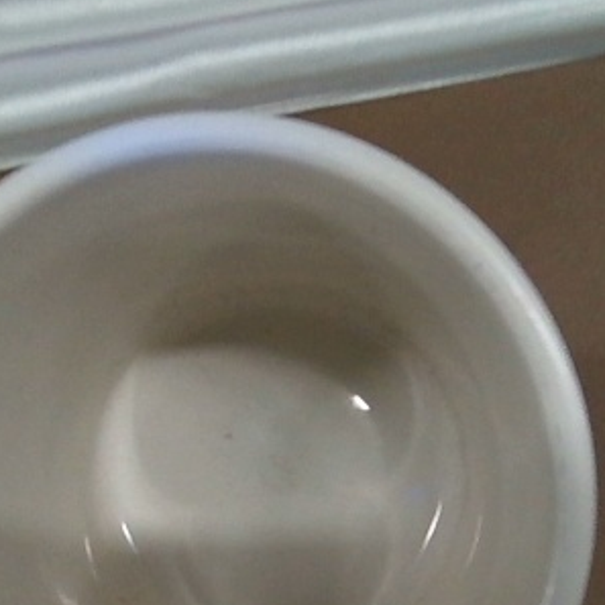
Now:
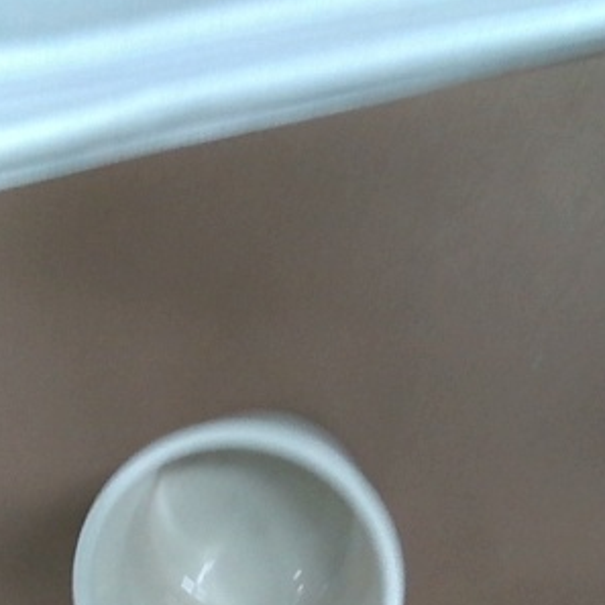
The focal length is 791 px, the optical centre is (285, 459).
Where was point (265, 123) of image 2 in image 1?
[335, 96]
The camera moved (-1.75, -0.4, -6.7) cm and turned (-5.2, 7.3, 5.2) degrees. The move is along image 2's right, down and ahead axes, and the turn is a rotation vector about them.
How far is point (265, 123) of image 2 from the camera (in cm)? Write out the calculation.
Same point in image 1: (335, 96)
Lens distortion: small
With the camera's turn undone = (335, 96) rotated by (5.2, -7.3, -5.2) degrees = (196, 5)
Disparity in y = 5 − 123 = -118 px
Pixels from centre = 5 − 459 = -454 px
Depth = (focal length × move down − pixels from centre × move ahead) / disparity = (791 × (-0.4) − (-454) × (-6.7)) / (-118) = (-316.4 − 3041.8) / (-118) = -3358.2 / (-118) = 28.5 cm
